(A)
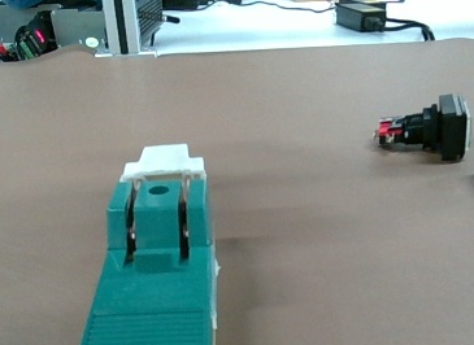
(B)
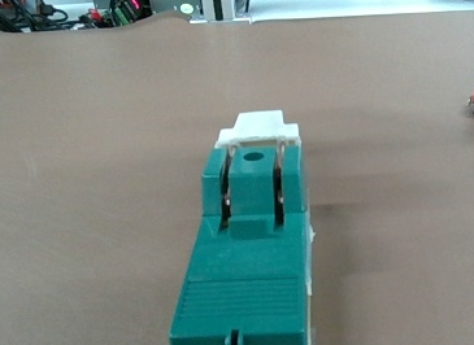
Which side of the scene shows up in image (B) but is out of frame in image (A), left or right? Left
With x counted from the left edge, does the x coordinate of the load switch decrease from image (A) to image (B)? No
